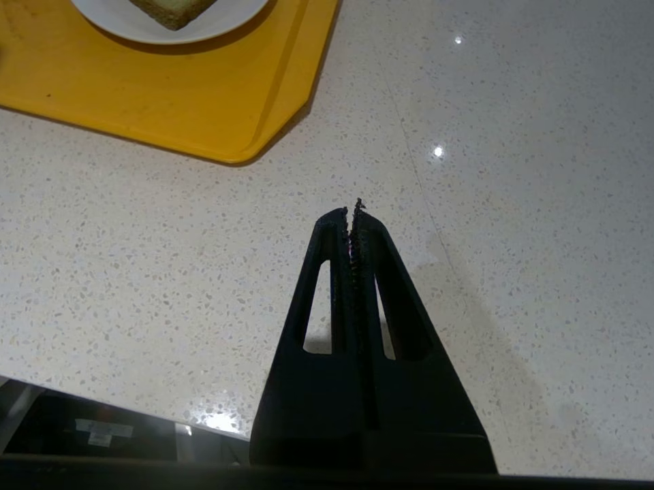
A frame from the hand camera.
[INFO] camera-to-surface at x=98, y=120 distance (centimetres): 36
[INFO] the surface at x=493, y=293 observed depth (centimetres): 36
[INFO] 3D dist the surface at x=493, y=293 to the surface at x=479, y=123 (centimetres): 16
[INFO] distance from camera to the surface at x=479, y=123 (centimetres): 41
